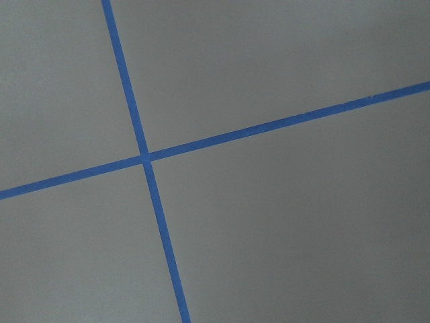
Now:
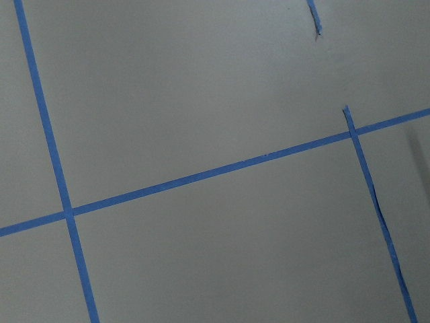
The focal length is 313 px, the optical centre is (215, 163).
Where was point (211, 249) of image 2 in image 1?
[300, 204]
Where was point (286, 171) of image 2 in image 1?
[394, 118]
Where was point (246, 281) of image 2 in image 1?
[338, 242]
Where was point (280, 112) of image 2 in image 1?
[390, 45]
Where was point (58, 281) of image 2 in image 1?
[136, 228]
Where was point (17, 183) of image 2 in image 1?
[92, 124]
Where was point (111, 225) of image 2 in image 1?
[190, 173]
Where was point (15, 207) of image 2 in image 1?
[91, 150]
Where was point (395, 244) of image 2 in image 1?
out of view
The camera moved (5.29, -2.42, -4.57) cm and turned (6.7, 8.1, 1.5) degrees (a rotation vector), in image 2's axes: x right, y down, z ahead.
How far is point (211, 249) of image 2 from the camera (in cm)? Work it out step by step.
Match in image 1: (300, 204)
Lens distortion: small
Corrected for the turn = (300, 204) rotated by (-6.7, -8.1, -1.5) degrees = (257, 239)
Parallax in x = 257 − 211 = 46 px
Pixels from centre = 257 − 215 = 42 px
Depth = (focal length × move right − pixels from centre × move ahead) ÷ parallax = (313 × 5.29 − 42 × (-4.57)) ÷ 46 = (1655.77 − (-191.94)) ÷ 46 = 1847.71 ÷ 46 = 40.2 cm
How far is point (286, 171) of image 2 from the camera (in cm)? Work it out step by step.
Match in image 1: (394, 118)
Lens distortion: small
Corrected for the turn = (394, 118) rotated by (-6.7, -8.1, -1.5) degrees = (337, 153)
Parallax in x = 337 − 286 = 51 px
Pixels from centre = 337 − 215 = 122 px
Depth = (focal length × move right − pixels from centre × move ahead) ÷ parallax = (313 × 5.29 − 122 × (-4.57)) ÷ 51 = (1655.77 − (-557.54)) ÷ 51 = 2213.31 ÷ 51 = 43.4 cm
